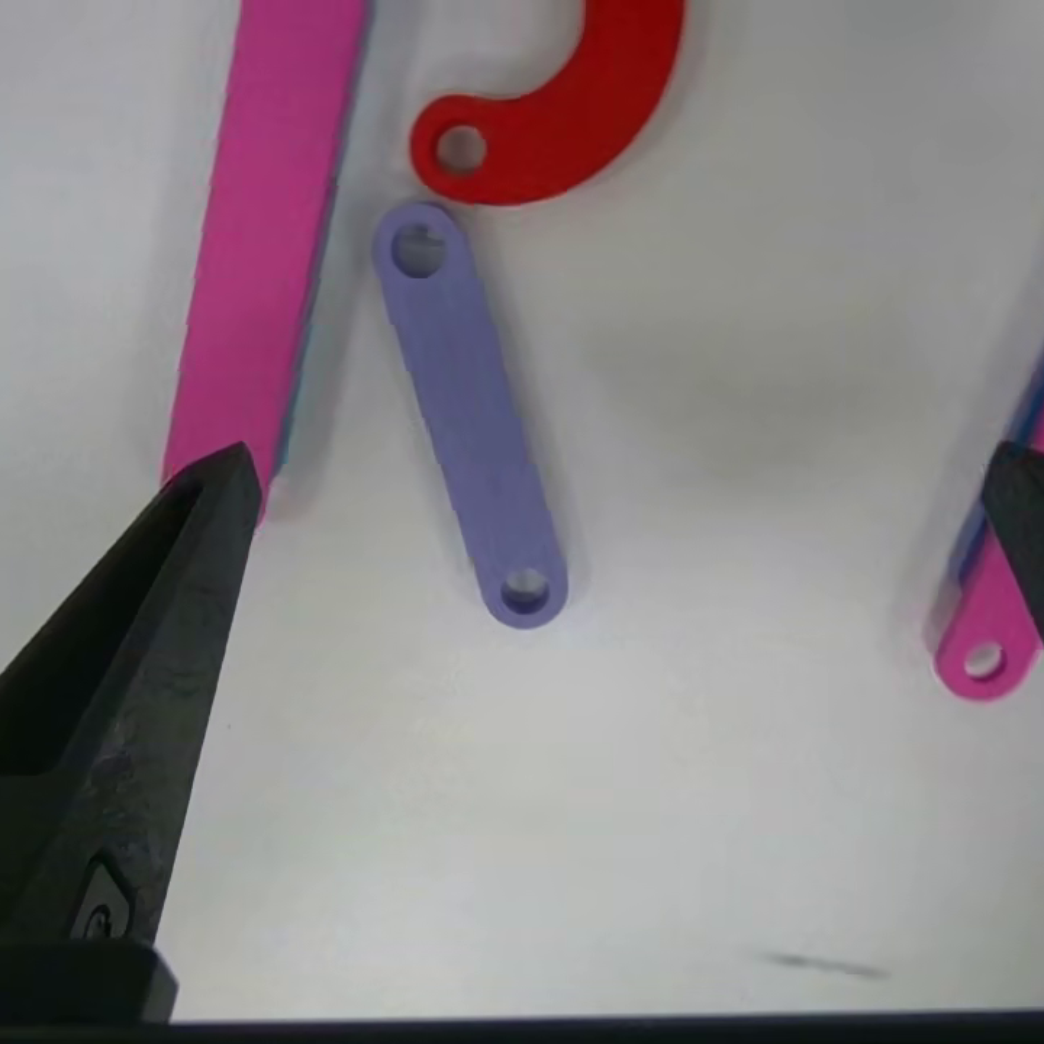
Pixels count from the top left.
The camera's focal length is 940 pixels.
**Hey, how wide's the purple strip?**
0.019 metres

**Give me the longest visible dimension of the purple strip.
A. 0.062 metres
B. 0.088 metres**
B.

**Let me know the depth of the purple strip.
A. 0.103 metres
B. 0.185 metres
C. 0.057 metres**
B.

